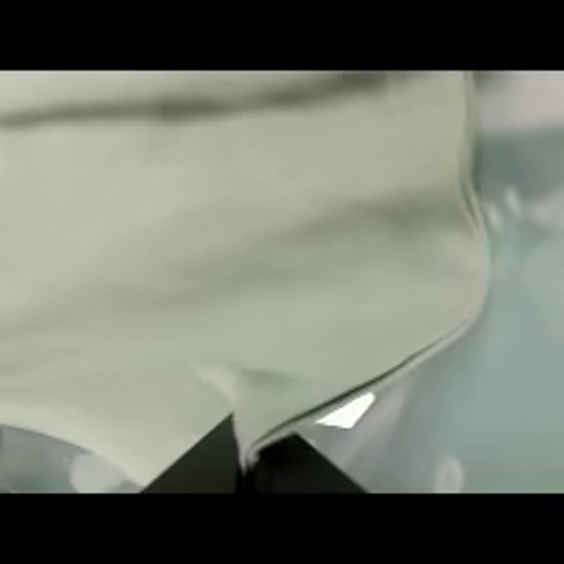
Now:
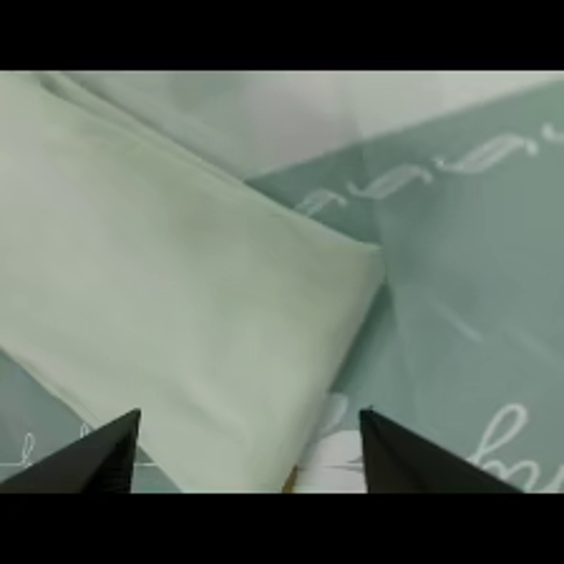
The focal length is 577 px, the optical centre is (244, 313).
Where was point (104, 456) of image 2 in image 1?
on the gripper
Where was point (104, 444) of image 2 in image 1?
on the gripper
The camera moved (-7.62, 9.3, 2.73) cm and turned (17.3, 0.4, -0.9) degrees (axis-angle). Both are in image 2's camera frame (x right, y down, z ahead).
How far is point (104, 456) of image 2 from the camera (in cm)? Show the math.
In image 1: it moves with the camera, so can't triangulate
Depth: about 15.7 cm
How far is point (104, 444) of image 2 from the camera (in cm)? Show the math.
In image 1: it moves with the camera, so can't triangulate
Depth: about 16.2 cm
